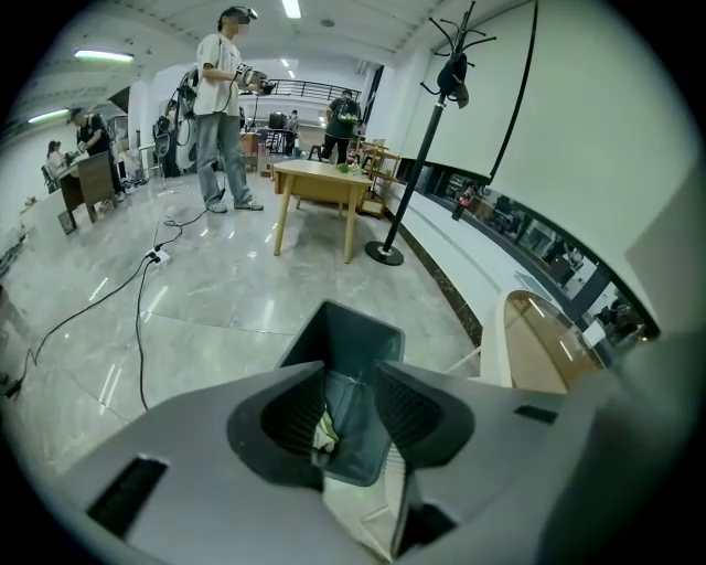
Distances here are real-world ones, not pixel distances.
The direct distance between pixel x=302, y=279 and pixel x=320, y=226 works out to 25.8in.
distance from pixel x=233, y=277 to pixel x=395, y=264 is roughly 36.9in
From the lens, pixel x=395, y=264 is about 42.9in away.
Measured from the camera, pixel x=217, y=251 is 30.2in away.
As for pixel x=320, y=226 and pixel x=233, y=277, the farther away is pixel x=320, y=226.
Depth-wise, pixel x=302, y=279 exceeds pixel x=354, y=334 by 16.8in.
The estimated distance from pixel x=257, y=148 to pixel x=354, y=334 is 153.1in.
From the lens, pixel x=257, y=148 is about 95.9in away.
